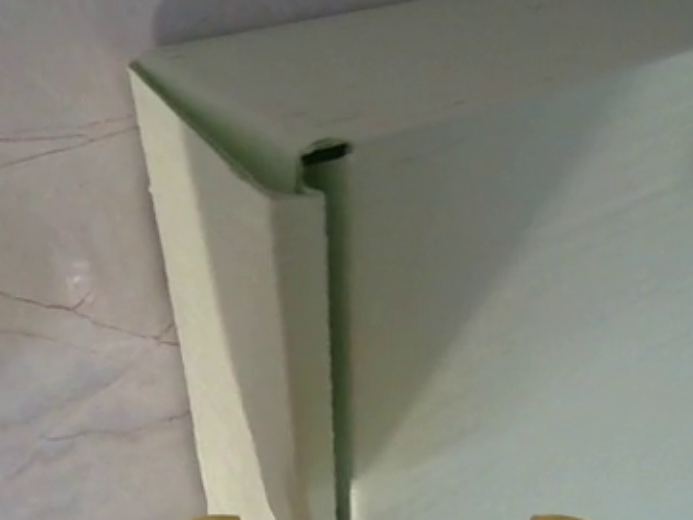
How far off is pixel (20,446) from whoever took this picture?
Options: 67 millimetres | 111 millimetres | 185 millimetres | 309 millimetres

111 millimetres

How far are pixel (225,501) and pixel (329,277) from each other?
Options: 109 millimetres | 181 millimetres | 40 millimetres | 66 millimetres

66 millimetres

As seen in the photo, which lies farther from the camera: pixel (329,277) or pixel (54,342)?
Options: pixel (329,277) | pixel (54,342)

pixel (54,342)

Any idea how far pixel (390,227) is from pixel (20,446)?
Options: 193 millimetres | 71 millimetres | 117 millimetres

71 millimetres

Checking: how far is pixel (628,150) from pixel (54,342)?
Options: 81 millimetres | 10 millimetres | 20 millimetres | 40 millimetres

81 millimetres

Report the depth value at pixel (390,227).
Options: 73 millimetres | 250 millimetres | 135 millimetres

73 millimetres

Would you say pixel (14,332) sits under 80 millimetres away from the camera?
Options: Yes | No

No

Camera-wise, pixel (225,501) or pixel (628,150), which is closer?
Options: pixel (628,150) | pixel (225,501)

pixel (628,150)

